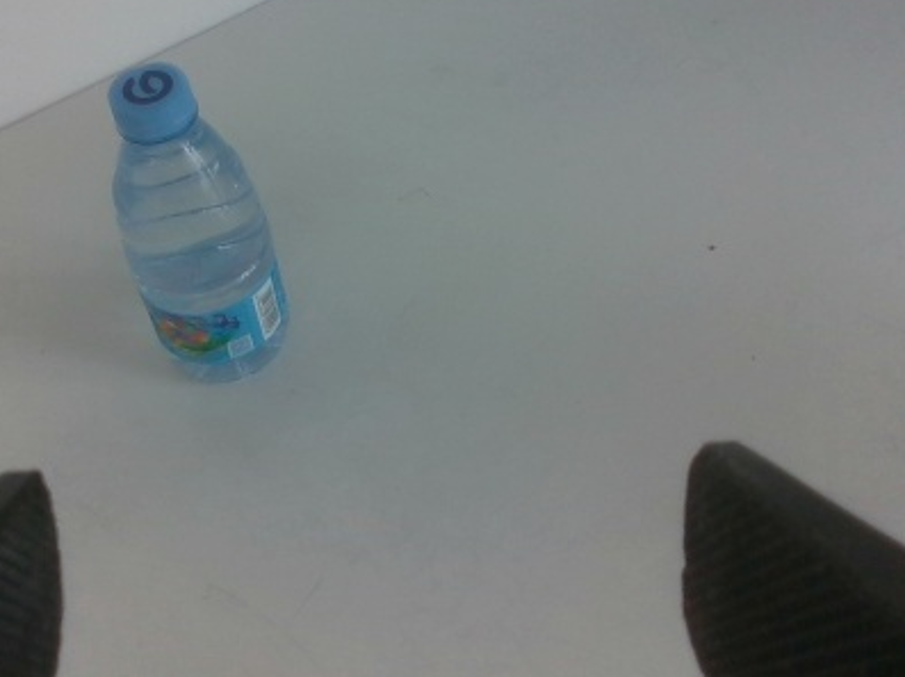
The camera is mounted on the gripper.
The bottle less wide than 7.9 cm? (yes/no)
Yes
How far away from the viewer does the bottle sit? (Unit: centimetres) No need to be exact.
42
